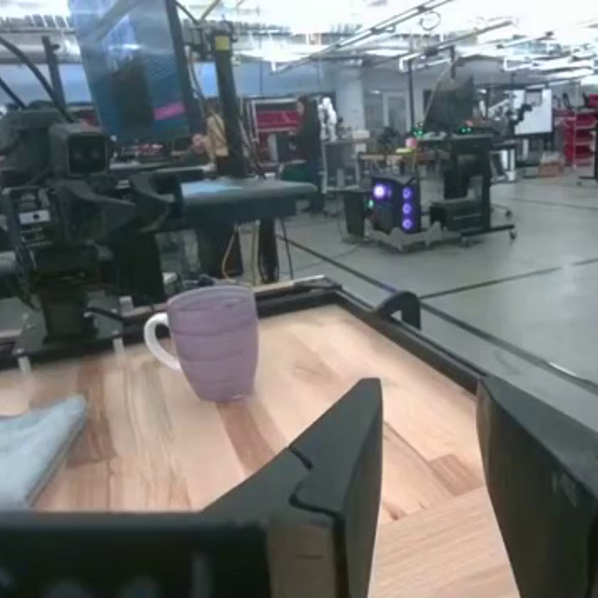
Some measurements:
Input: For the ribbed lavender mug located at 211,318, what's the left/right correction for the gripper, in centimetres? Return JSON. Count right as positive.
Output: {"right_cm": -16.8}
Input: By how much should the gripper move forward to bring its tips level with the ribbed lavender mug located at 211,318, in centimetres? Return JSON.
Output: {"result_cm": 37.8}
